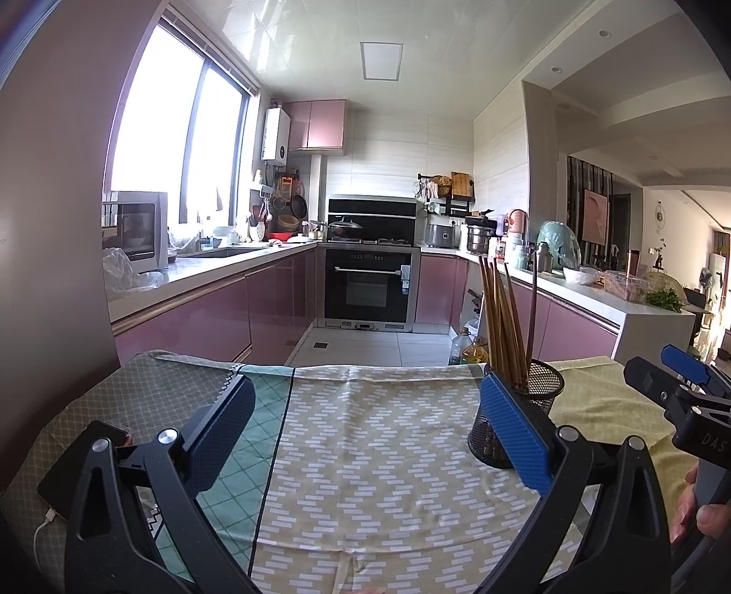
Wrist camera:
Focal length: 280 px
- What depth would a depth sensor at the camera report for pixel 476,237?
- About 209 centimetres.
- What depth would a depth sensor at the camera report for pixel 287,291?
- About 168 centimetres.
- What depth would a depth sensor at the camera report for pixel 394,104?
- About 238 centimetres.
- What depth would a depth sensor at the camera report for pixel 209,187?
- About 124 centimetres.
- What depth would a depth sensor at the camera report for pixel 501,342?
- About 28 centimetres.
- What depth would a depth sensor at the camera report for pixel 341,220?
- About 271 centimetres.
